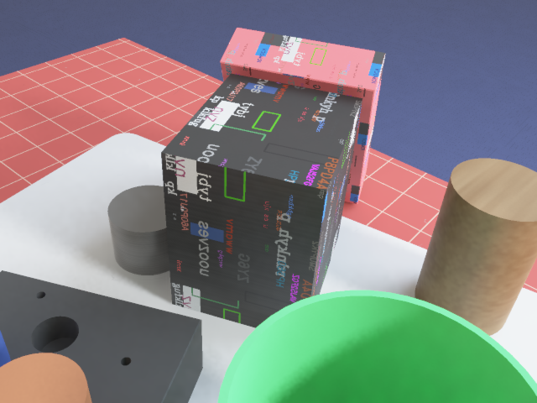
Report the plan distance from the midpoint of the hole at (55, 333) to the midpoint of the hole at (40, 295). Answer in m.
0.024 m.
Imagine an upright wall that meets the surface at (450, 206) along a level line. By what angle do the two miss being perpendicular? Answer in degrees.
90 deg.
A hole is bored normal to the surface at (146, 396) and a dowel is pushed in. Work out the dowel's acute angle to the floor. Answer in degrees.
90 deg.
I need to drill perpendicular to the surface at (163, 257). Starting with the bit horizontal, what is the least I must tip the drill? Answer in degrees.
0 deg.
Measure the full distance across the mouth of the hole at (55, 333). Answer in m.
0.019 m.
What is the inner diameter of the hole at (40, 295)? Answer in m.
0.004 m.
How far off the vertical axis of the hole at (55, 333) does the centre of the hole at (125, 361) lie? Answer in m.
0.034 m.
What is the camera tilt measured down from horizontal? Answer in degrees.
38 deg.
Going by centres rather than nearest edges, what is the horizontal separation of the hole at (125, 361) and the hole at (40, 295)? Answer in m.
0.055 m.
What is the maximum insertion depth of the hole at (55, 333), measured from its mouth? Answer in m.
0.014 m.
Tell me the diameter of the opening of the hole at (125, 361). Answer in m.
0.004 m.
